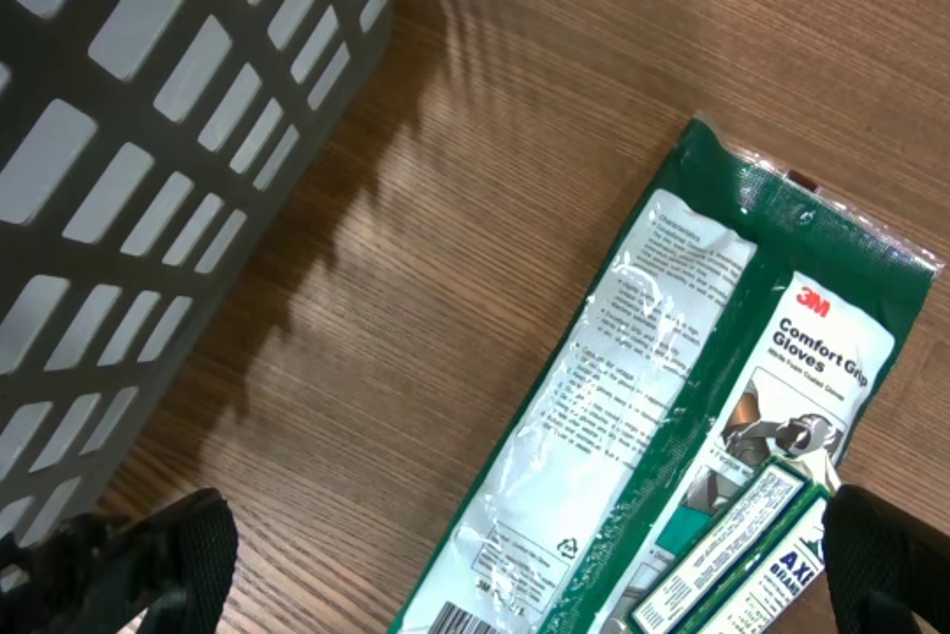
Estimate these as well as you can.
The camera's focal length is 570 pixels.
The z-distance from the camera to the packet at pixel column 576, row 493 is 9.1in.
The horizontal offset in the image from the tool tip to the packet at pixel column 576, row 493 is 0.7in right.
